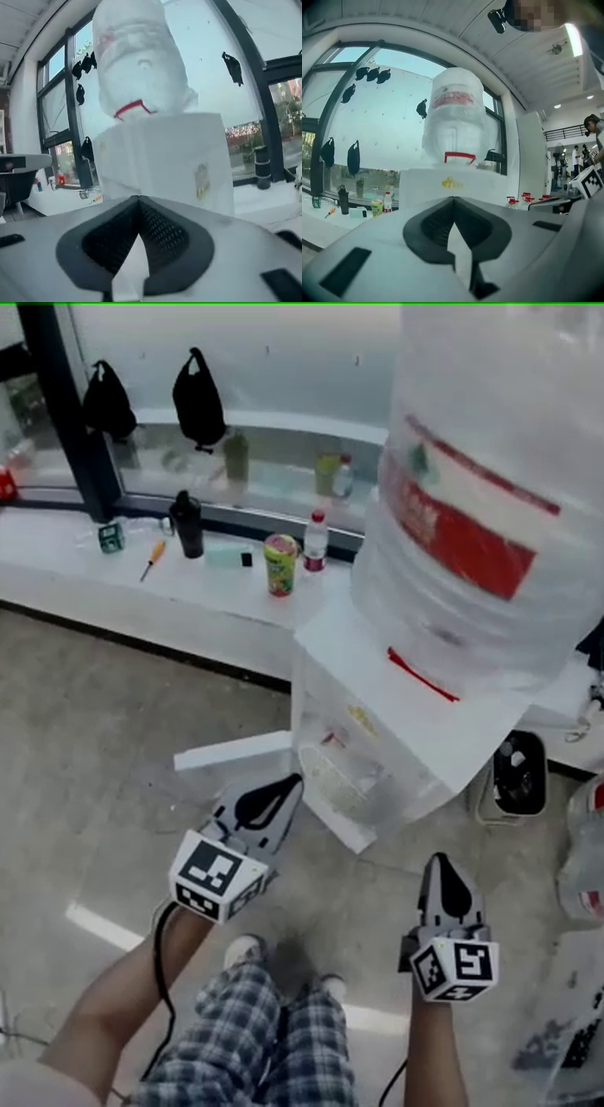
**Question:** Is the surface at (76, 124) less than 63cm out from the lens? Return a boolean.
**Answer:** false

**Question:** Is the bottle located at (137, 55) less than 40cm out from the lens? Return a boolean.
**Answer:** true

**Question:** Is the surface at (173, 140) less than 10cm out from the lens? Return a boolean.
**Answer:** false

